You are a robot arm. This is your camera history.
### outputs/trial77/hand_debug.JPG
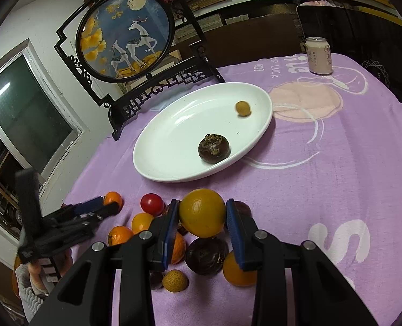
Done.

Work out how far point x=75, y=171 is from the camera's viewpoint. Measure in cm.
104.3cm.
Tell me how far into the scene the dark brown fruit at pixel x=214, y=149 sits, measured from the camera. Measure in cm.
20.8cm.
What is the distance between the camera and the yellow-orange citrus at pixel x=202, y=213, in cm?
10.8cm.
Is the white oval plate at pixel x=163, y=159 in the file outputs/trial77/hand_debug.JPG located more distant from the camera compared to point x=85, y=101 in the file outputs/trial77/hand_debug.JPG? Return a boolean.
False
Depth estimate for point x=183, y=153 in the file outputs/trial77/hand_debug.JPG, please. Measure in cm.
27.1cm.
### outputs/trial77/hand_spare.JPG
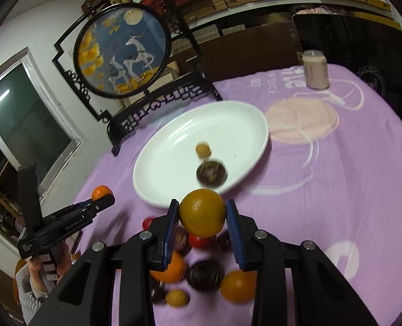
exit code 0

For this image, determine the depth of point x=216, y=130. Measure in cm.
32.5cm.
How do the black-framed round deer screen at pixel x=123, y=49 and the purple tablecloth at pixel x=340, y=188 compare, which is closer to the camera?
The purple tablecloth.
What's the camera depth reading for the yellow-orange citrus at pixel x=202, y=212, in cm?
10.8cm.
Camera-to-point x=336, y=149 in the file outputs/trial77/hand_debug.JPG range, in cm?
15.5cm.
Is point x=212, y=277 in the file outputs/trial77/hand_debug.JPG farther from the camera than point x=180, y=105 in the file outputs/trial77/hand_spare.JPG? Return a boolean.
False
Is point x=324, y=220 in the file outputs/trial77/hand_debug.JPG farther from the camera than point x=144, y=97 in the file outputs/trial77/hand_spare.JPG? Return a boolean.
False
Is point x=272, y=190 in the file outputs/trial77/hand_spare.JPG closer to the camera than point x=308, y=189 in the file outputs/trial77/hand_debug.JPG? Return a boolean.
False
